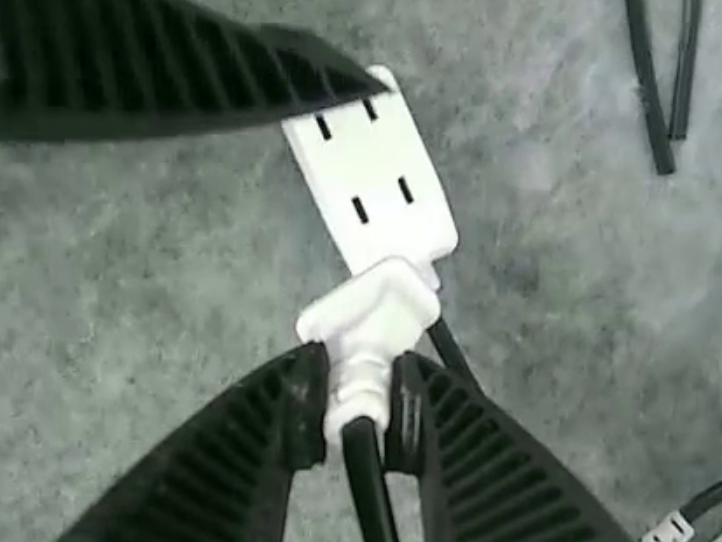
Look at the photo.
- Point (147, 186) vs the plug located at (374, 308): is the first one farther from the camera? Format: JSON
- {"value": true}
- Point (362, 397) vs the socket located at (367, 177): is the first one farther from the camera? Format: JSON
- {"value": false}
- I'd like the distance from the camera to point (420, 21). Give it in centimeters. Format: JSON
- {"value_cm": 20.7}
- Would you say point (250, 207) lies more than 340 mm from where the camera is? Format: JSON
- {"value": false}
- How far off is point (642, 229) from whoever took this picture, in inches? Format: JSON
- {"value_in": 8.7}
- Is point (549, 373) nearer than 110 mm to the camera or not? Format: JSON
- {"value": false}
